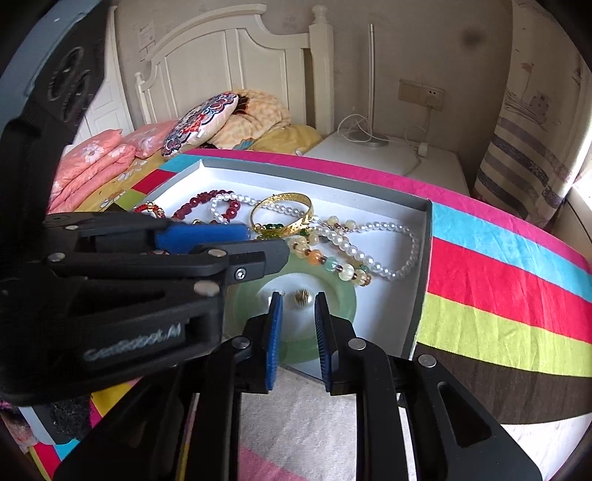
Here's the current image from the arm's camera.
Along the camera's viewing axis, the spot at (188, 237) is 0.11 metres out.
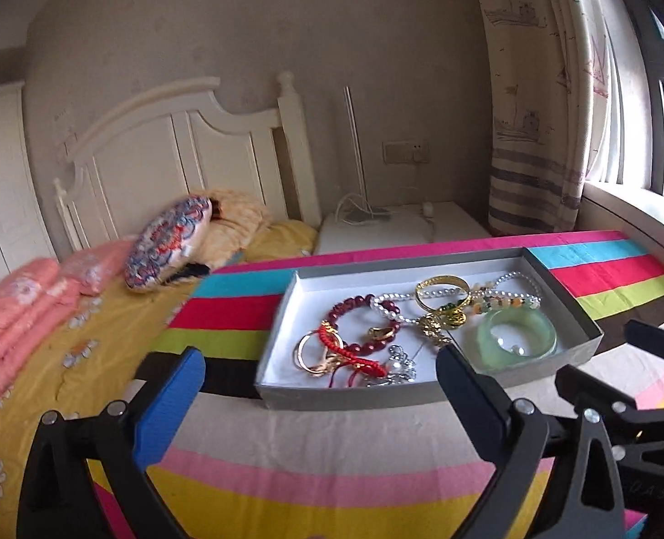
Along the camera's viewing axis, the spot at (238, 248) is 0.84 metres out.
